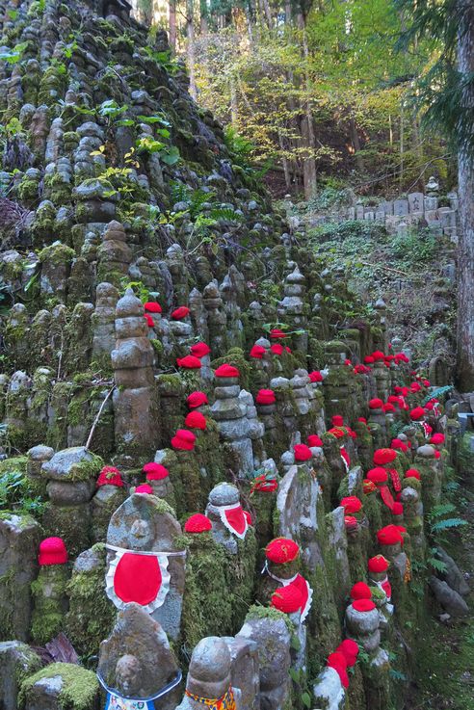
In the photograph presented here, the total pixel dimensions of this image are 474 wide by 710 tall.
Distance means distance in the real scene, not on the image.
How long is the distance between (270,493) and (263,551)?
319 mm

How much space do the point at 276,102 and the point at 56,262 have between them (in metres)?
22.1

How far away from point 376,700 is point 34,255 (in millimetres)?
4090

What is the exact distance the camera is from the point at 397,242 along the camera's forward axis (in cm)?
1617

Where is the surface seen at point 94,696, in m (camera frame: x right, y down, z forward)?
(-0.53, 1.28, 1.85)

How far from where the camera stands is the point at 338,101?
1912cm

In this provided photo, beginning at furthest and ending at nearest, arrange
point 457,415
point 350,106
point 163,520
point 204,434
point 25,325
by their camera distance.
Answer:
point 350,106 → point 457,415 → point 25,325 → point 204,434 → point 163,520

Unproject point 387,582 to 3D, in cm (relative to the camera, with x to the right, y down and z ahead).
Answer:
(109, 164, 355)

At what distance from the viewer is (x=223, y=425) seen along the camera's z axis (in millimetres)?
3193

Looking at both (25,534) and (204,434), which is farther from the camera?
(204,434)

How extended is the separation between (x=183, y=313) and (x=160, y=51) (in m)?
9.42

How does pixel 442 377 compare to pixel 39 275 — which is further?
pixel 442 377

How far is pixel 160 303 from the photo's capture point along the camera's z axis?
406 centimetres

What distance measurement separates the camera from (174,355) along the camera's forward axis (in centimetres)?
352

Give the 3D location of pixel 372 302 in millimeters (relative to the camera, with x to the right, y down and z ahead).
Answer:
(3618, -1416, 13164)

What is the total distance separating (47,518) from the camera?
2355 millimetres

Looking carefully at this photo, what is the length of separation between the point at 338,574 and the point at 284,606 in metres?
0.95

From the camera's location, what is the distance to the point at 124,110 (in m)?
5.92

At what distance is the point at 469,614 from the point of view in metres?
4.54

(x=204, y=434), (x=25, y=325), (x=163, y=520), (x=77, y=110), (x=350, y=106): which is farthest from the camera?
(x=350, y=106)

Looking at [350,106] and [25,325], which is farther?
[350,106]

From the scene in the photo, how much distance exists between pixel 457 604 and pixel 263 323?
3211 millimetres

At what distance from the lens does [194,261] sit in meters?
5.00
